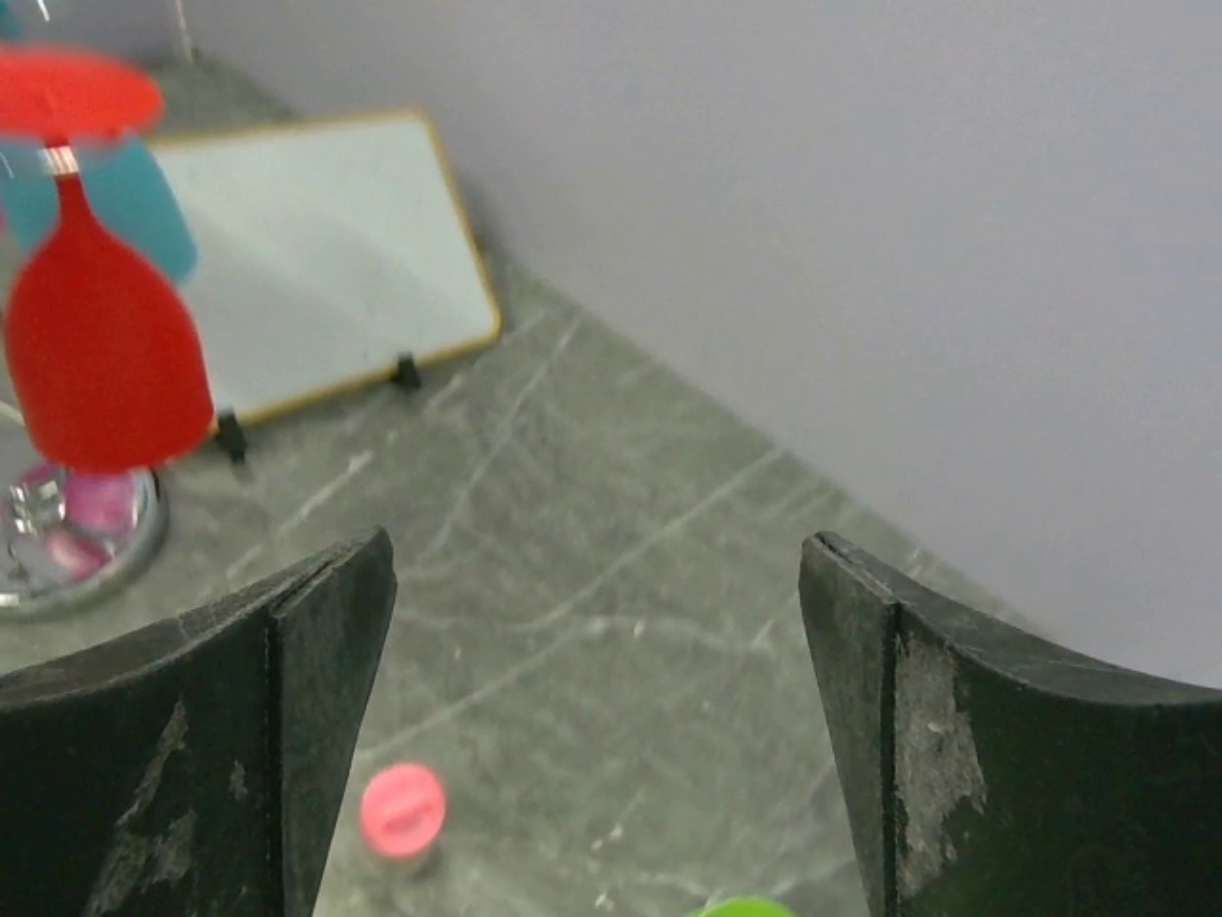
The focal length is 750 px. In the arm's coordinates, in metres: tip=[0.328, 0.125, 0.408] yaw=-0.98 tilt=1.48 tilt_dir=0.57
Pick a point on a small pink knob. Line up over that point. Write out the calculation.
Small pink knob: at (405, 797)
Going straight down, the gripper lands at: (449, 828)
Offset right in the picture ≈ -0.031 m
Offset up in the picture ≈ -0.005 m (as if seen from straight overhead; perspective puts the point's pixel above the landing spot)
Picture right, in the arm's axes = (cos(yaw), sin(yaw)) = (cos(-0.98), sin(-0.98)) = (0.557, -0.830)
Picture up, in the arm's axes = (-sin(yaw), cos(yaw)) = (0.830, 0.557)
Move = offset right × picture right + offset up × picture up = -0.031 × (0.557, -0.830) + (-0.005) × (0.830, 0.557) = (-0.021, 0.023) m
New position = tip + move = (0.328, 0.125) + (-0.021, 0.023) = (0.307, 0.148) m
Length of the move = √((-0.021)² + 0.023²) = 0.031 m
Lined up before the move (within 0.02 m)? 0.031 ≥ 0.02, so no
